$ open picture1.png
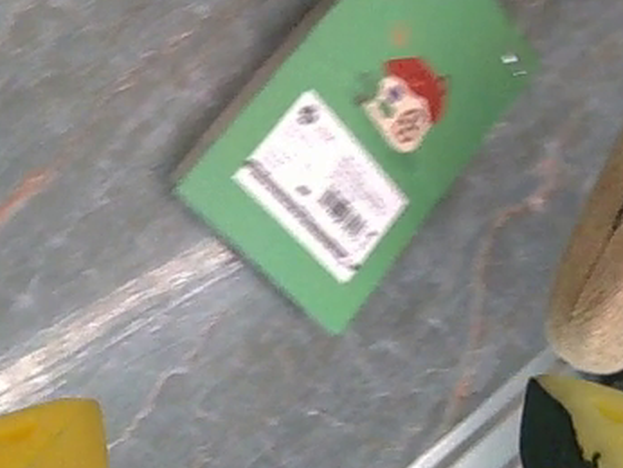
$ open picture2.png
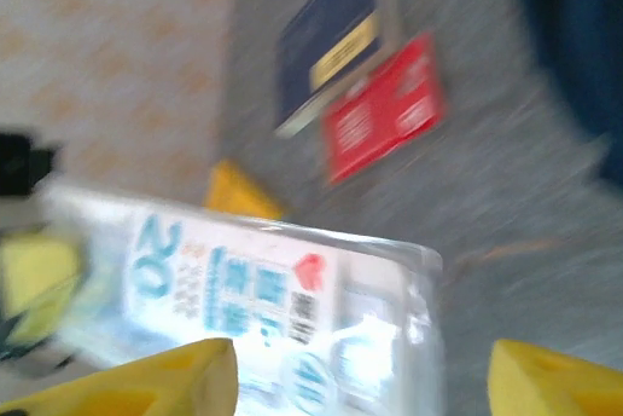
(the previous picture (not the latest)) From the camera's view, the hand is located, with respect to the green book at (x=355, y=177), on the left.
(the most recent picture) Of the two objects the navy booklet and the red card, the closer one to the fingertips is the red card.
